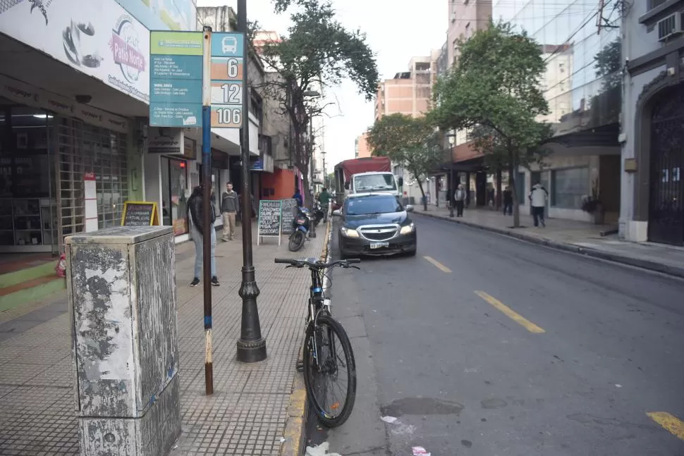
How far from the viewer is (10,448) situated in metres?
3.56

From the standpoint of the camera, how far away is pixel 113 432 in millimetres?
3018

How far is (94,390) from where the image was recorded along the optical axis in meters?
3.01

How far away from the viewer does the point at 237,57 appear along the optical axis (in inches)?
184

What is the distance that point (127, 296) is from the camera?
2.93m

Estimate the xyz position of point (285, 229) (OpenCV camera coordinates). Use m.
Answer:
(-1.81, 0.05, 17.67)

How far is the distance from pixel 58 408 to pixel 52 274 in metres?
5.46

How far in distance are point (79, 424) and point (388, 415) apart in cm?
230

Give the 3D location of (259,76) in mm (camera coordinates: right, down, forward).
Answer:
(-4356, -7970, 28719)

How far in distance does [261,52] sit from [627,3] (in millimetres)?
15546

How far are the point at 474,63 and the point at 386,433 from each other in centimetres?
1873

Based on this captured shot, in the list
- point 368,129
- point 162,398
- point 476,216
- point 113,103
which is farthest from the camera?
point 368,129

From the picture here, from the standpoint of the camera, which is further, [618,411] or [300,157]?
[300,157]

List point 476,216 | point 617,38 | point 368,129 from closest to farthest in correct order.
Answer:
point 617,38, point 476,216, point 368,129

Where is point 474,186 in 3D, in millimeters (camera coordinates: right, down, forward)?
(11193, -3503, 46000)

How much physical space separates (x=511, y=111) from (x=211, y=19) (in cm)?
1260

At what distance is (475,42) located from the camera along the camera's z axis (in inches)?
807

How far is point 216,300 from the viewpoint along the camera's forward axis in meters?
8.29

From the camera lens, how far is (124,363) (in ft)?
9.75

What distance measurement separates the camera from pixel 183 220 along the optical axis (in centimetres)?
1712

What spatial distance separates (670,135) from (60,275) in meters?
14.9

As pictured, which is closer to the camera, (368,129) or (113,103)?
(113,103)

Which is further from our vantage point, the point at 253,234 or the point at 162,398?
the point at 253,234
